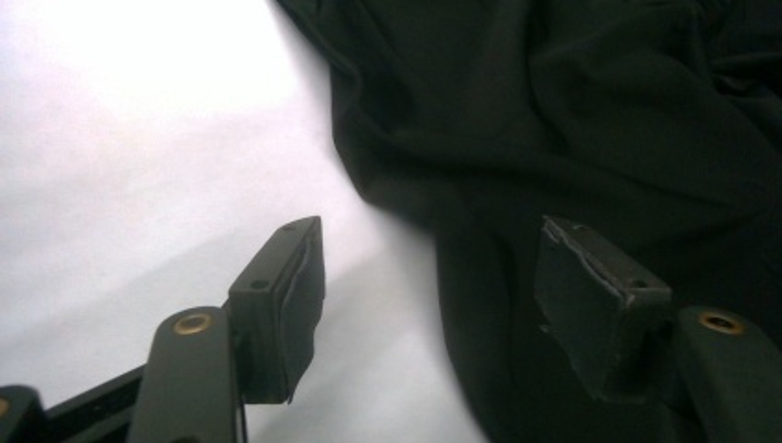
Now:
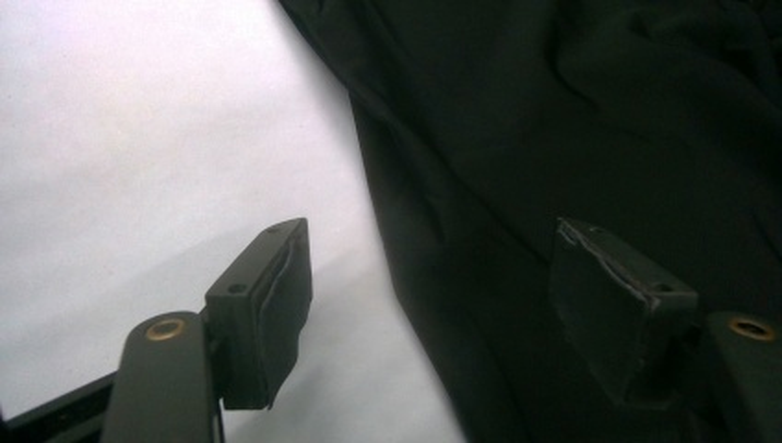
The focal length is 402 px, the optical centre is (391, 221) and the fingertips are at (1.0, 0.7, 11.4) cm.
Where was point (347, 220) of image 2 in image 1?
[331, 226]
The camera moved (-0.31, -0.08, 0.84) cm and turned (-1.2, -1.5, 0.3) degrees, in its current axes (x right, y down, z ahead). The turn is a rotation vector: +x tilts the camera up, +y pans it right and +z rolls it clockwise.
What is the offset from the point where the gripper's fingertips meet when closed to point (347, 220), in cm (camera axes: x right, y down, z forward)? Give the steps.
In image 1: (331, 226)
Lens distortion: small
Without the rotation = (331, 226) rotated by (1.2, 1.5, -0.3) degrees = (342, 218)
Shift in x = 342 − 347 = -5 px, too small to triangulate
Depth by eye ≈ 13.2 cm
Right of the camera = (x − centre x) × depth ÷ focal length = (347 − 391) × 13.2 ÷ 402 = -1.4 cm
Down from the camera = (y − centre y) × depth ÷ focal length = (220 − 221) × 13.2 ÷ 402 = 0.0 cm
Offset = (right, down, depth) − fingertips = (-1.4, 0.0, 13.2) − (1.0, 0.7, 11.4) = (-2.4, -0.7, 1.8) cm
Would closing now pinch that exact spot? no
